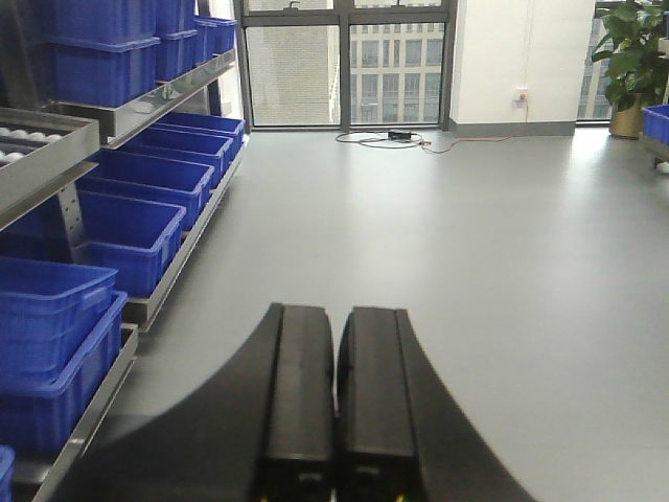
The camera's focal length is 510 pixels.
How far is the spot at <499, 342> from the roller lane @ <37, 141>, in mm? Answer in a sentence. A straight line from the spot at <499, 342> to the roller lane @ <37, 141> would be 1392 mm long.
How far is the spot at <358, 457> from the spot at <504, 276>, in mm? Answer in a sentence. A straight line from the spot at <358, 457> to the spot at <504, 276> would be 2076 mm long.
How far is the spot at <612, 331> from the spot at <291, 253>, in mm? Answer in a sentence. A straight line from the spot at <612, 331> to the spot at <291, 253> would be 1254 mm long.
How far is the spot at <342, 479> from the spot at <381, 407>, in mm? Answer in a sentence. A straight line from the spot at <342, 479> to the spot at <381, 407> would be 13 mm long.
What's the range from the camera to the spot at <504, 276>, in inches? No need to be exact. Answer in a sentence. From the lens, the spot at <504, 276> is about 80 in away.
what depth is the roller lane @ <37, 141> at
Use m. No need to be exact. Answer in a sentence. In this image, the depth of the roller lane @ <37, 141> is roughly 0.98 m.
